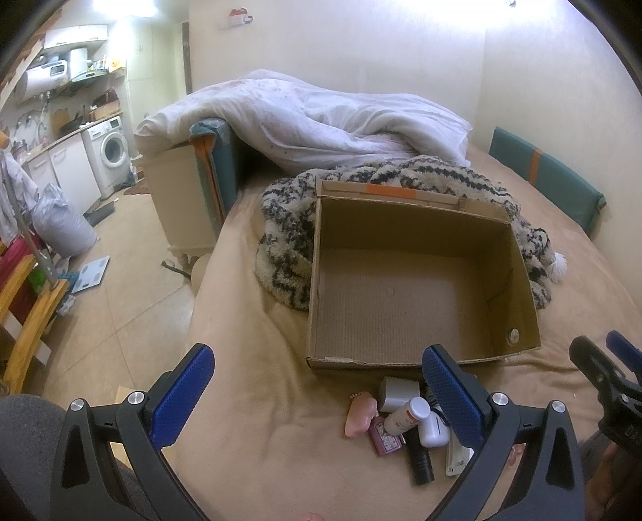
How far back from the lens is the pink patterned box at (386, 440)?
0.212 meters
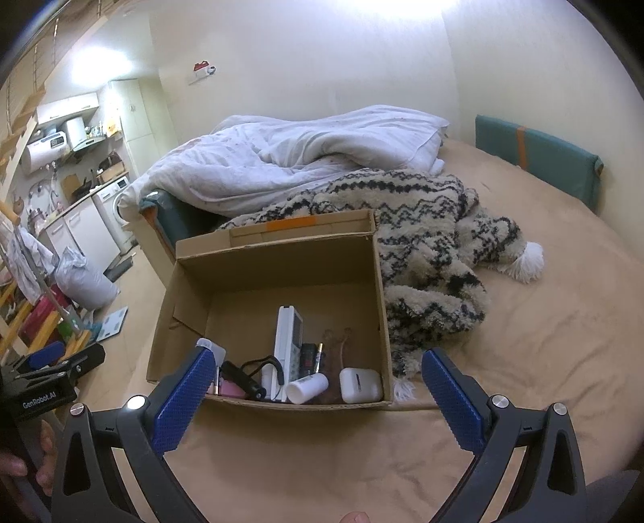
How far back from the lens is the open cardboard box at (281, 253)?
0.315 meters
